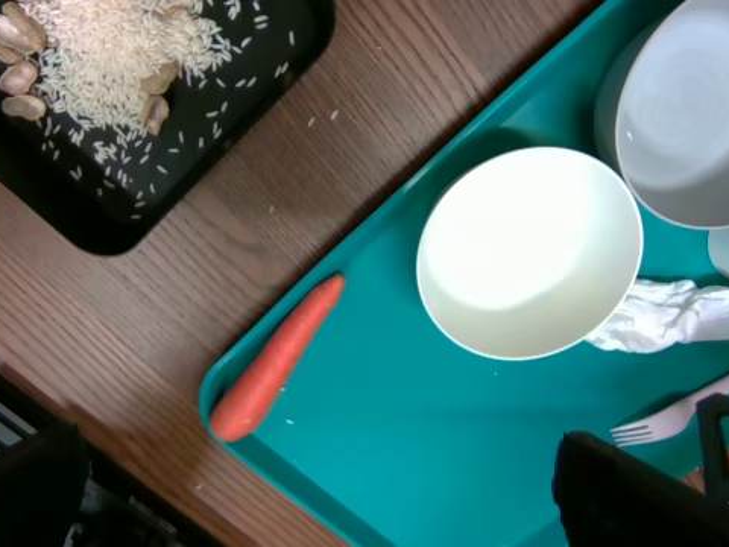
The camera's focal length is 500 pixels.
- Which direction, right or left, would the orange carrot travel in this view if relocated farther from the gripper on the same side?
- left
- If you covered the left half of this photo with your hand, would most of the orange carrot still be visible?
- no
